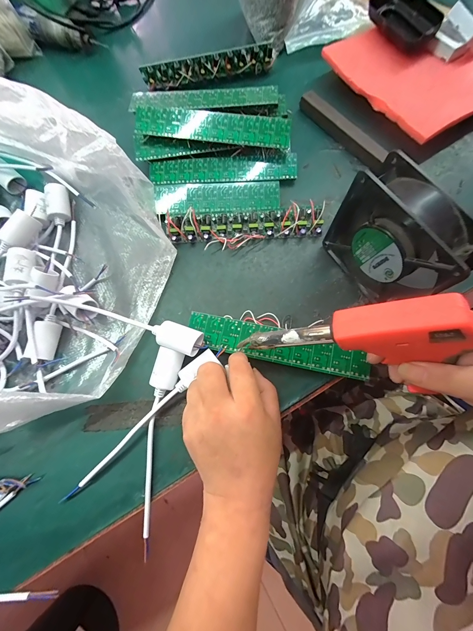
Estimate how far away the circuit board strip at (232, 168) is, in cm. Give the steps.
Opposite edges: (149, 172), (297, 166)
Physical size ≈ 20.6 cm
Size in pixels = √((297 - 149)² + (172 - 166)²) = 148 px
Focal length ≈ 250 px
Distance = focal length × physical size / size in pixels = 250 × 20.6 / 148 = 34.8 cm
